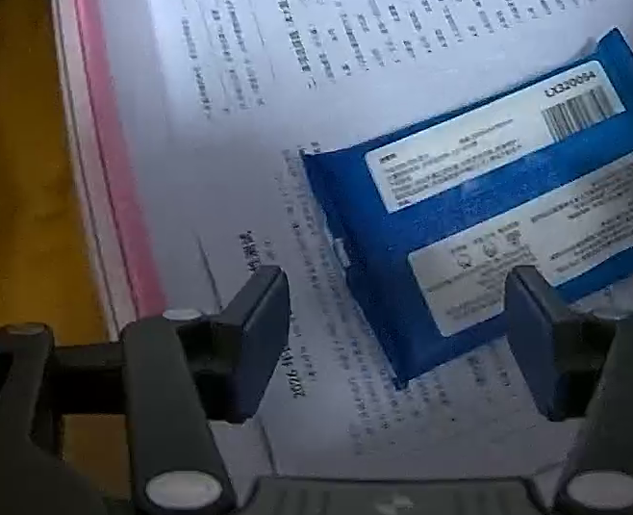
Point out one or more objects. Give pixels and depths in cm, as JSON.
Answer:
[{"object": "blue wipes pack", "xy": [512, 199], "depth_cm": 23.1}]

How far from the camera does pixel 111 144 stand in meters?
0.15

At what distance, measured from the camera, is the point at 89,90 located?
0.15 meters

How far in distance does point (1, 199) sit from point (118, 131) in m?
0.93

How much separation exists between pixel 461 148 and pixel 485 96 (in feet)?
0.11

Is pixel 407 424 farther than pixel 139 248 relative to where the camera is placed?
Yes

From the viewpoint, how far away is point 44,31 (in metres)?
1.04

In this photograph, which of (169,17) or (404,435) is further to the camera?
(169,17)

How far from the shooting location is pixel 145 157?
182mm

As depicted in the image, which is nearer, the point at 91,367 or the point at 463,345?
the point at 91,367

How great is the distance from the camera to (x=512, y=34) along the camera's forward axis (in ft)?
0.86

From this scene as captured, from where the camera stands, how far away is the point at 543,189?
231 millimetres

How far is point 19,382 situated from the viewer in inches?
3.48

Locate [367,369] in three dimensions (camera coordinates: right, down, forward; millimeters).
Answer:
(16, 37, 234)

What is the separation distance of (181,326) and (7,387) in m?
0.04

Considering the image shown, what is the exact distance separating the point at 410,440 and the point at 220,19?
173mm

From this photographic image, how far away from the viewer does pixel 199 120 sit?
0.857ft

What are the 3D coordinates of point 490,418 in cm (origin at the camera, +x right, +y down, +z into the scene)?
(5.5, 5.4, 22.7)
